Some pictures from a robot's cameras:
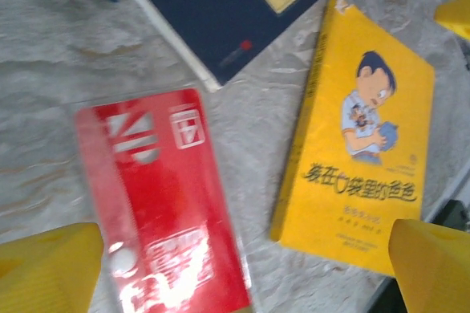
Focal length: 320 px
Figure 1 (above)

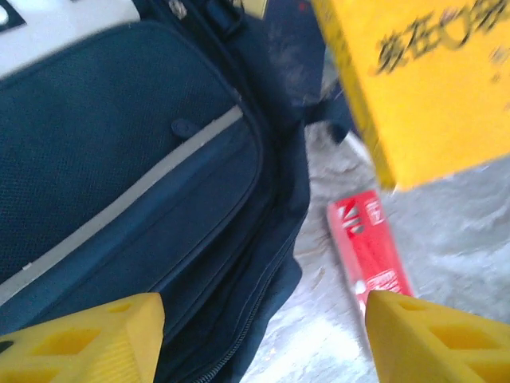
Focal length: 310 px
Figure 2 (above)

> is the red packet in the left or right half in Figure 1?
Left.
